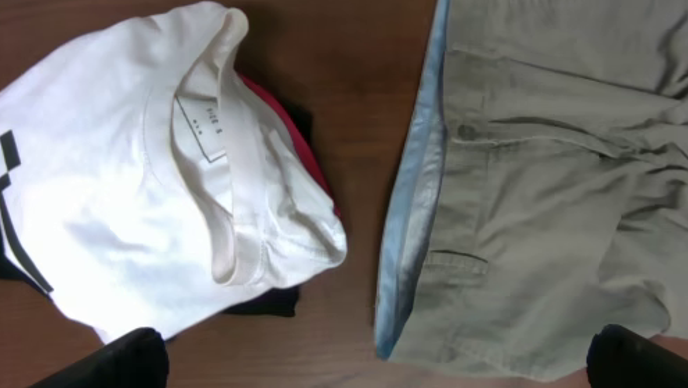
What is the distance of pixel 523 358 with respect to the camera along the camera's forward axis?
37.0 centimetres

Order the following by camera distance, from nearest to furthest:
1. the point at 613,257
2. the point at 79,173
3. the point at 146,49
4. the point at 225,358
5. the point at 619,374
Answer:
the point at 619,374 < the point at 79,173 < the point at 146,49 < the point at 613,257 < the point at 225,358

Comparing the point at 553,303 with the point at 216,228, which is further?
the point at 553,303

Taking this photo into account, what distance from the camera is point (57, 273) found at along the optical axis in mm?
276

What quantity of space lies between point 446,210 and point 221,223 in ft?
0.62

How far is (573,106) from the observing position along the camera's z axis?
393 mm

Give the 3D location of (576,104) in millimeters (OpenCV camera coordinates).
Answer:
(211, -81, 392)

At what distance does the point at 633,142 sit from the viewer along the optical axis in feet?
1.26

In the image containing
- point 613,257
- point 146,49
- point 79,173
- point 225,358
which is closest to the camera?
point 79,173

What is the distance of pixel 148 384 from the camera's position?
92 mm

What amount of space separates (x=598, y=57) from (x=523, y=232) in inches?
7.37

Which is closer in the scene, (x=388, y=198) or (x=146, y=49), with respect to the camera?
(x=146, y=49)

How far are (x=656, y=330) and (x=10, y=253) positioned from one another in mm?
475

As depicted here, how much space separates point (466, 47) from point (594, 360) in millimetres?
377

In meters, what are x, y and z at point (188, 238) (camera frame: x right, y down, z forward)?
(-0.098, 0.028, 0.295)

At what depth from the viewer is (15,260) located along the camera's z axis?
275 millimetres

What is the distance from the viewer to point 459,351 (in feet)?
1.24

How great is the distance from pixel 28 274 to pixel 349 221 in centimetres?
23.5

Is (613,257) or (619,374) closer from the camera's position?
(619,374)

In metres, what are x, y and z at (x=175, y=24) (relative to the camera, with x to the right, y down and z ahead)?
(-0.118, -0.120, 0.327)

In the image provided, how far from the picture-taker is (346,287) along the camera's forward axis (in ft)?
1.33

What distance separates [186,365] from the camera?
15.96 inches

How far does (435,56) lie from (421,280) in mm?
213
